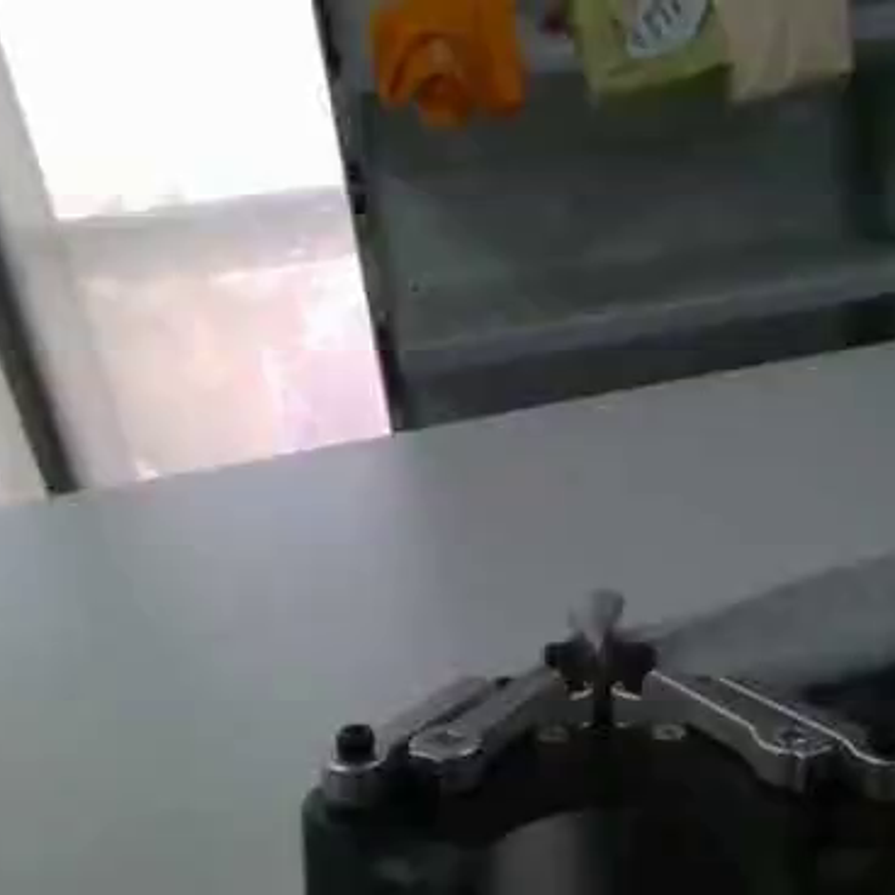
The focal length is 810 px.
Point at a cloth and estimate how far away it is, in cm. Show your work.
Pixel: (443, 42)
Opposite edges: (375, 64), (521, 64)
Span in pixels = 521 - 375 = 146 px
Real span: about 17.9 cm
Distance from the camera = focal length * real span / span in pixels = 810 * 17.9 / 146 = 99.3 cm
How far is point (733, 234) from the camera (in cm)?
153.5
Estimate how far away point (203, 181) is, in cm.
150.2
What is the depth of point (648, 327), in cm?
114.5
